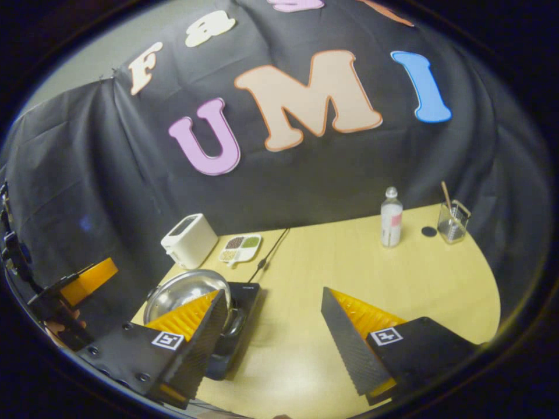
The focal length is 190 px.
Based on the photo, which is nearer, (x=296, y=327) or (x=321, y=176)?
(x=296, y=327)

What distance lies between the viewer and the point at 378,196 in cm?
55.7

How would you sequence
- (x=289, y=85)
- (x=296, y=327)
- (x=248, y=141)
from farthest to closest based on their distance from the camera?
(x=248, y=141) > (x=289, y=85) > (x=296, y=327)

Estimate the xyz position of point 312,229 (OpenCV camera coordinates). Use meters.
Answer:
(0.107, 0.074, 0.599)

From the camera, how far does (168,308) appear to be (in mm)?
345

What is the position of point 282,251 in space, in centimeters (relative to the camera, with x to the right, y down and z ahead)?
(0.8, 14.1, 53.9)

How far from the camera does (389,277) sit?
0.335 metres

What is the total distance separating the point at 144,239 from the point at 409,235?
3.722 ft

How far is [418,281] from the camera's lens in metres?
0.292

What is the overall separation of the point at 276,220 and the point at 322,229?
0.608ft

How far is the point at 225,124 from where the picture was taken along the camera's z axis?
0.522 meters

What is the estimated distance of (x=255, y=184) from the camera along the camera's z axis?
621 mm

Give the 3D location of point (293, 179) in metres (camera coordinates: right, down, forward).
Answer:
(0.046, -0.108, 0.589)

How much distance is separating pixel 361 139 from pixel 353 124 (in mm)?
56

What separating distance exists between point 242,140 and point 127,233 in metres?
0.784

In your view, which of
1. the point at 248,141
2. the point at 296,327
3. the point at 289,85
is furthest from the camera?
the point at 248,141

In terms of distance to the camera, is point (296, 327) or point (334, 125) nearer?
point (296, 327)

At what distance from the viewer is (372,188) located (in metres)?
0.545

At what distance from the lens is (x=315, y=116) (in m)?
0.457

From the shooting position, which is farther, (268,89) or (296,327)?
(268,89)

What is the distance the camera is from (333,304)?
11.5 centimetres

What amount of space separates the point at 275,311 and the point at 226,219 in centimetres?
47.9

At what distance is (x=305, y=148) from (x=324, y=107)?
14.9cm
